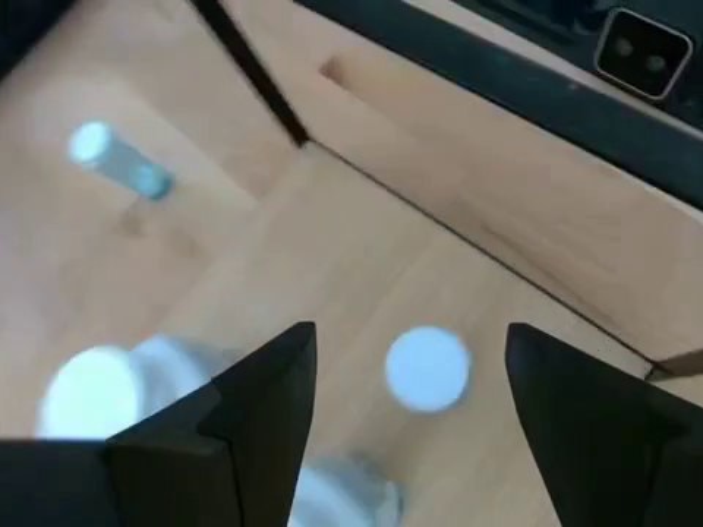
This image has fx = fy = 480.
> If a depth map placed the small pale blue bottle located at [104, 154] at the distance where the white bottle located at [114, 385] really is, would the mapped distance for the small pale blue bottle located at [104, 154] be too low or too high?
too low
> Suppose someone stood far beyond both objects, looking straight back toward the camera. Which would be farther from them, the white bottle located at [114, 385] or the small pale blue bottle located at [104, 154]?
the white bottle
> Which side should I shove the white bottle located at [114, 385] from, right or left, so it slides out of the frame across the more distant side edge?
left
